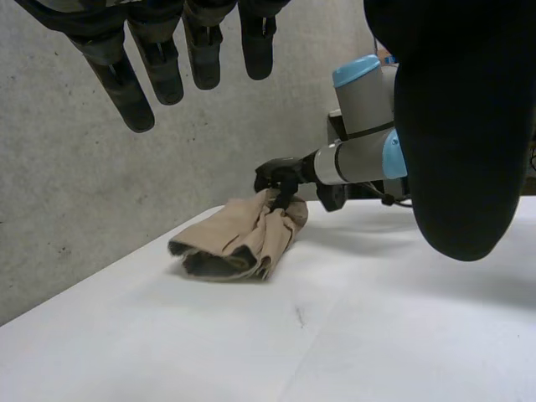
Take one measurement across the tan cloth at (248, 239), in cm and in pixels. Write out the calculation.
Physical size: about 24.8 cm
Endpoints: (191, 276), (305, 203)
Size in pixels = sqrt((305 - 191)^2 + (276 - 203)^2) = 135 px
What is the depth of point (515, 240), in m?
0.461
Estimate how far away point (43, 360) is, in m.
0.435
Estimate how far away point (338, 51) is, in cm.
187.6
